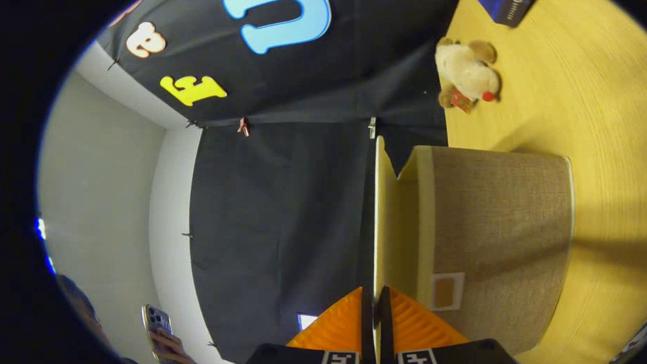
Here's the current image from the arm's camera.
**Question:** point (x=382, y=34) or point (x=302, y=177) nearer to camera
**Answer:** point (x=382, y=34)

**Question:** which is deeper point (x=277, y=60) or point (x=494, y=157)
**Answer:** point (x=277, y=60)

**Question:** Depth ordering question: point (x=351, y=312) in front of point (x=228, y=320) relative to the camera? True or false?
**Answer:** true

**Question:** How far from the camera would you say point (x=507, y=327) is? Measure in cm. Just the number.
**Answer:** 12.1

